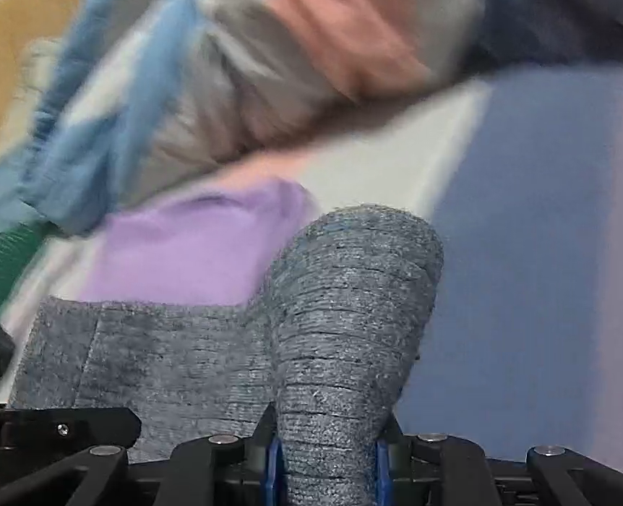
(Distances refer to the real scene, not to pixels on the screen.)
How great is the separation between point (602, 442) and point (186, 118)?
0.556 metres

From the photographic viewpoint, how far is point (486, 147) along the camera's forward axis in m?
0.417

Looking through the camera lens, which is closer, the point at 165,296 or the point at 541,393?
the point at 541,393

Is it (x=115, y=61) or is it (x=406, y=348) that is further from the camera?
(x=115, y=61)

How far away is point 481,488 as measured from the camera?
0.074m

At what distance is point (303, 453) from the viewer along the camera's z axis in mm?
112

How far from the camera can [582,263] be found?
28.3cm

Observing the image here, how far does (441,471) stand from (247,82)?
0.537 m

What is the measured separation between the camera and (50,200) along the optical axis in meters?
0.772

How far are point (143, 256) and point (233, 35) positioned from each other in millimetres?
240

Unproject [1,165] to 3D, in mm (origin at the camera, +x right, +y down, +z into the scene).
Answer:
(-714, -210, 1081)

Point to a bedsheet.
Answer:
[532,191]

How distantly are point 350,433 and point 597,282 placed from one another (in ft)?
0.714

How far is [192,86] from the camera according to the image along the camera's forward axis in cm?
59.4

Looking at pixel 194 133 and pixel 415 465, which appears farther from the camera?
pixel 194 133

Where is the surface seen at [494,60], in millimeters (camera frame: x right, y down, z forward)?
(181, -195, 493)

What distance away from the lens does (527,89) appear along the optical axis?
44.6 cm

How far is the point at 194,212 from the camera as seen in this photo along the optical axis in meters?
0.514
